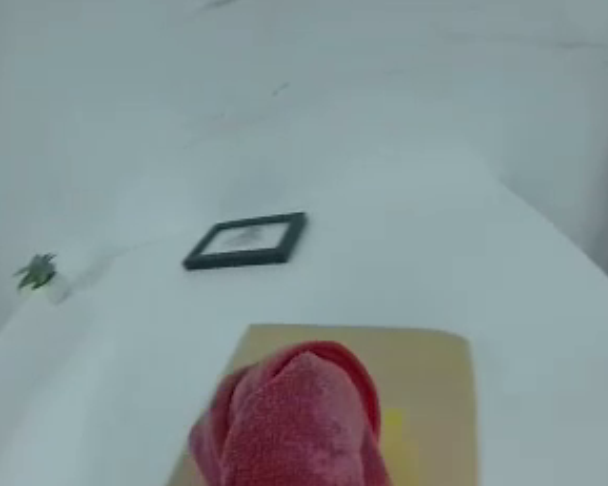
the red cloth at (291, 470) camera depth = 6.7 cm
